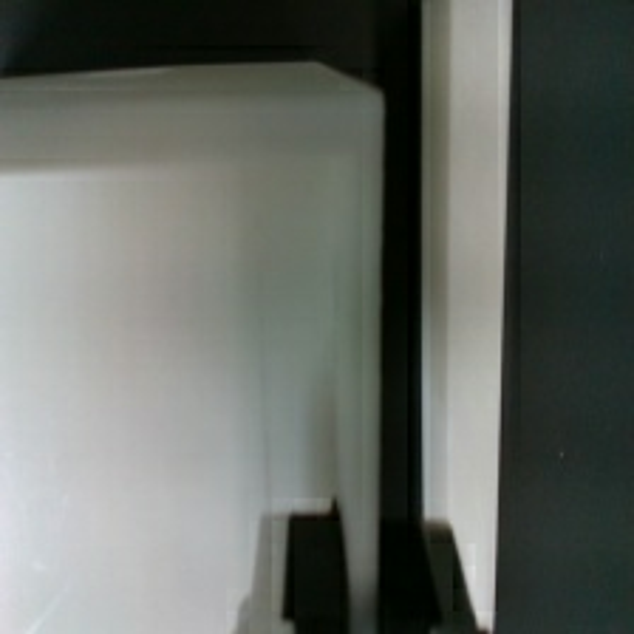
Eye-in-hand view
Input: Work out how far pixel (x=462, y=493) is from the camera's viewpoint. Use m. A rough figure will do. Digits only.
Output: 0.18
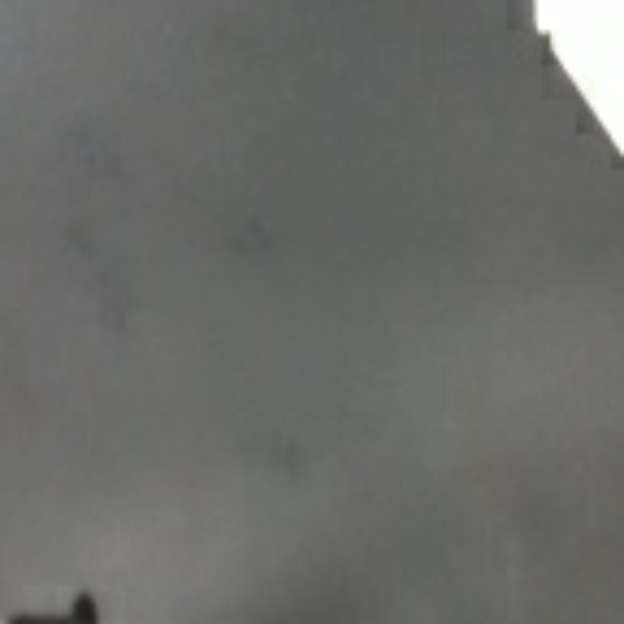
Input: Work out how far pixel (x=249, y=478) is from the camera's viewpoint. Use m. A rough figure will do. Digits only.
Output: 0.16
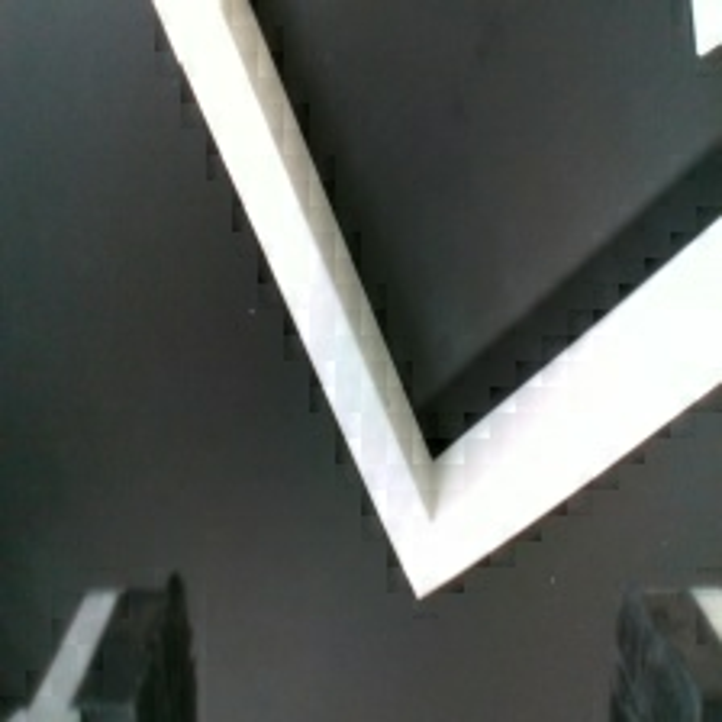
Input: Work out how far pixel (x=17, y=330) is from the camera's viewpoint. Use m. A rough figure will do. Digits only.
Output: 0.28
